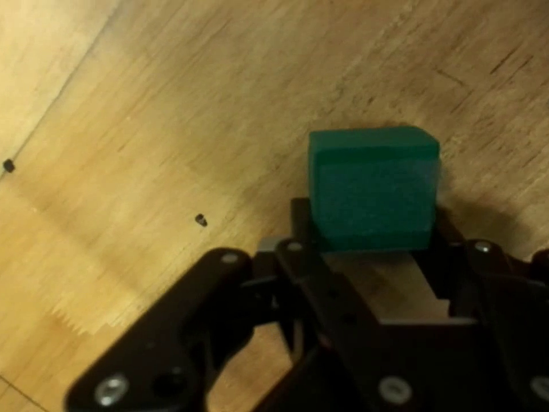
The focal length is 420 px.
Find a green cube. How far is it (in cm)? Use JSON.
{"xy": [373, 165], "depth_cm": 13.5}
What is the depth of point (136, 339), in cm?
8.8
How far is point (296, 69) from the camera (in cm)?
16.7
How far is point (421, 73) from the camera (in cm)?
16.2
